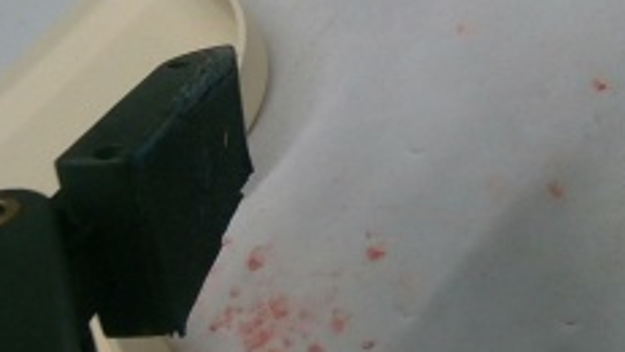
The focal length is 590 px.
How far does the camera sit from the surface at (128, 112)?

Around 9.1 centimetres.

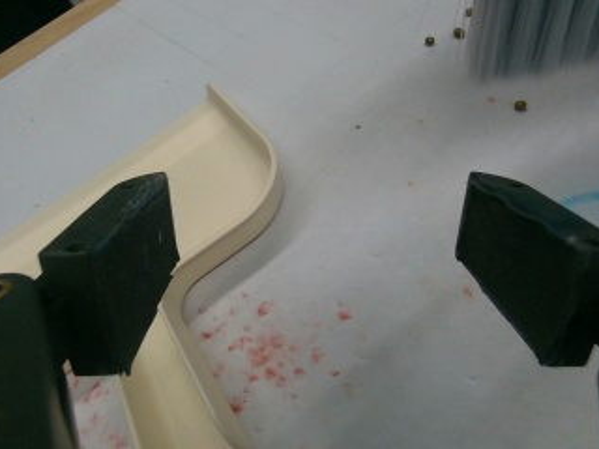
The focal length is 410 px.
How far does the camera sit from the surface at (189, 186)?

Around 20.6 centimetres.

